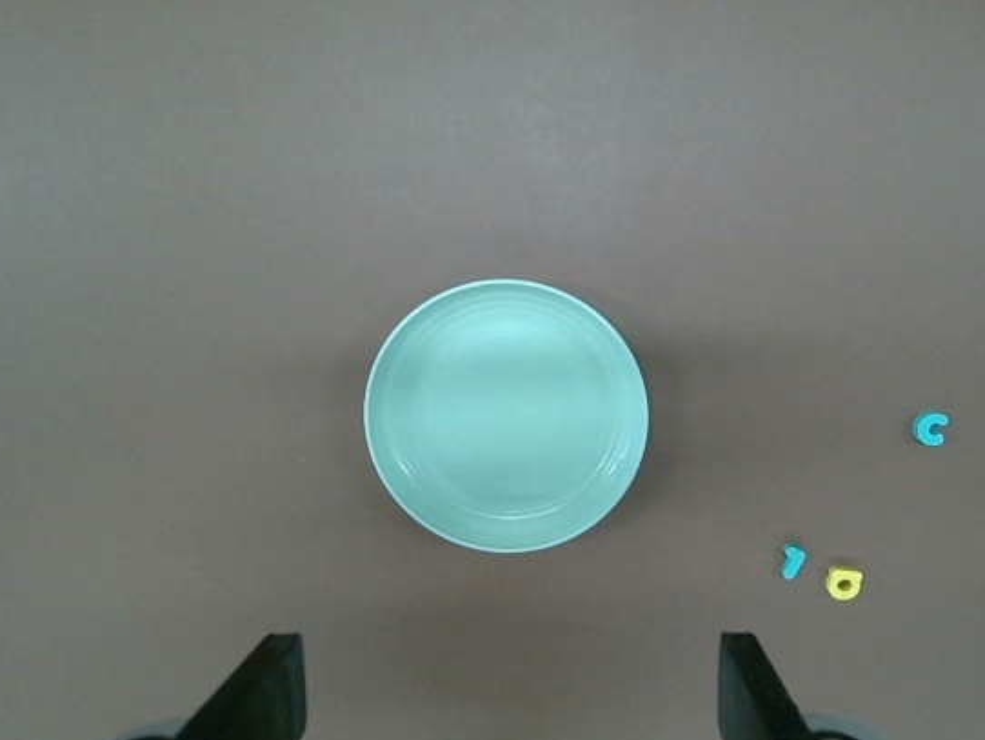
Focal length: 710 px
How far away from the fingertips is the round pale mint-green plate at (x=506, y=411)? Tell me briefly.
approx 351 mm
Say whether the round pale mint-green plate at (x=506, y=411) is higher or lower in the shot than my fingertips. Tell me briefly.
The round pale mint-green plate at (x=506, y=411) is higher in the shot.
